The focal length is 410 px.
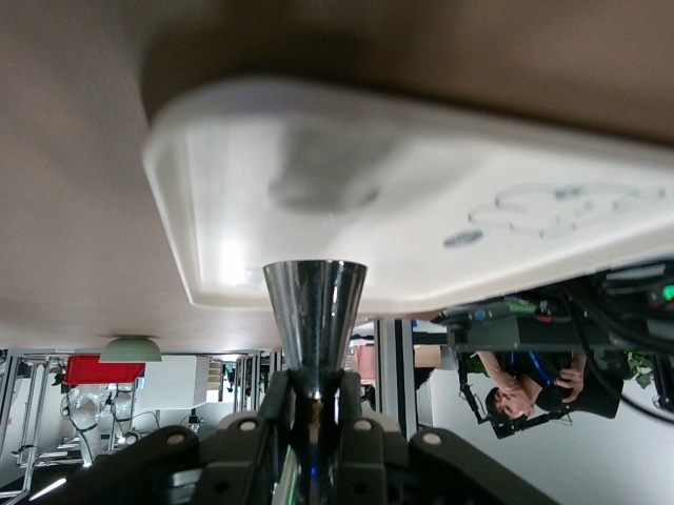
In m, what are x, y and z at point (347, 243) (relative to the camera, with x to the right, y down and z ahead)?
(0.004, -0.007, 0.219)

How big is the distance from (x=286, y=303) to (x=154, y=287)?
0.776 ft

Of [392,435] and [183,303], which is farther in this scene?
[183,303]

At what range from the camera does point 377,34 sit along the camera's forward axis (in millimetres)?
80

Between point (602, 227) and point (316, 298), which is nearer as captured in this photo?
point (316, 298)

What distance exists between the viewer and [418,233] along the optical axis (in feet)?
0.660

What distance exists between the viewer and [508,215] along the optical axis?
17.8 centimetres

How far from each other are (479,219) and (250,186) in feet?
0.338

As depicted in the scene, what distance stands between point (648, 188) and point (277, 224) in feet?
0.484

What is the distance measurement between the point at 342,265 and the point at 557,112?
3.02 inches

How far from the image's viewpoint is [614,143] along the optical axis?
11.7 centimetres

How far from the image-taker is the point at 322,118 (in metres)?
0.096

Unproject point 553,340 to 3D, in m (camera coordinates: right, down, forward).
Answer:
(0.238, 0.093, 0.453)

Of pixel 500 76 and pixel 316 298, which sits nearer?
pixel 500 76

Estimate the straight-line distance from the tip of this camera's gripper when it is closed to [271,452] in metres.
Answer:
0.048

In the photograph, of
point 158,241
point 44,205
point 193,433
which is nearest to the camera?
point 193,433

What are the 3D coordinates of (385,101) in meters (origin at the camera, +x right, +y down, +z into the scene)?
(0.011, -0.036, 0.095)

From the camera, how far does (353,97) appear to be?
0.092 metres

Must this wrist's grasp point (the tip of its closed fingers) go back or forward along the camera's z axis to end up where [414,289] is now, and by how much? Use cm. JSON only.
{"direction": "forward", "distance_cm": 19.2}

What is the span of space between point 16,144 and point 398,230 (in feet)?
0.481

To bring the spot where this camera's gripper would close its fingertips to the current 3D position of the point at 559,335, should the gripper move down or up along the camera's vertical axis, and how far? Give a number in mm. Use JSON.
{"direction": "down", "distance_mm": 25}

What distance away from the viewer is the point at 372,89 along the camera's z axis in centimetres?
9.6

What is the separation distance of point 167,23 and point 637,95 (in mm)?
109

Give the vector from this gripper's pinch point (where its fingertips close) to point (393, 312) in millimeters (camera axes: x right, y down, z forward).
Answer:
(67, -2, 273)

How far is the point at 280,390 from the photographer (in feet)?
0.470

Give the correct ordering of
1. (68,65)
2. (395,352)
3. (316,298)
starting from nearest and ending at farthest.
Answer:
(68,65) < (316,298) < (395,352)

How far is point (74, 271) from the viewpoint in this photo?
276mm
